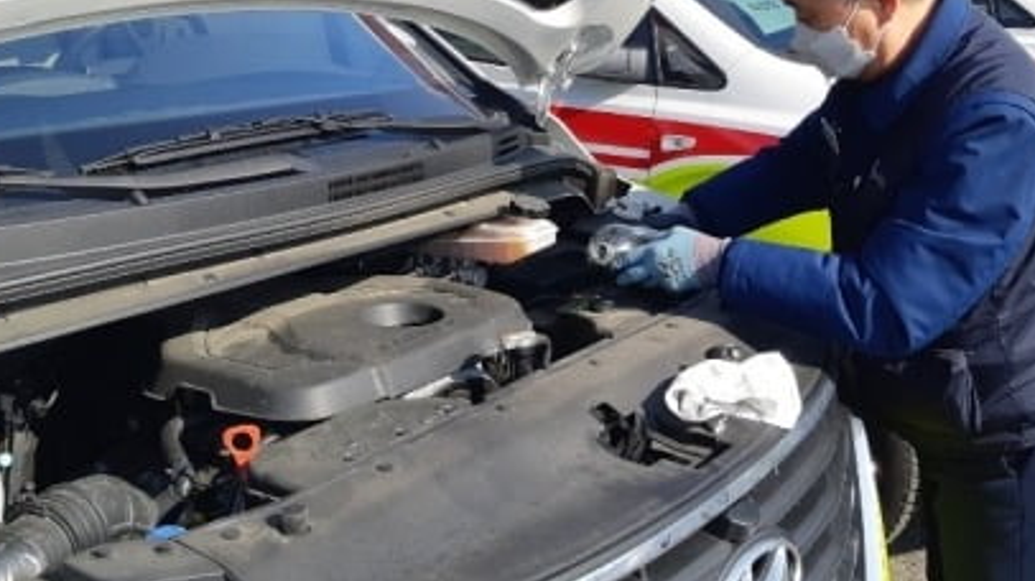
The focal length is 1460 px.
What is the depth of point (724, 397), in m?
2.334
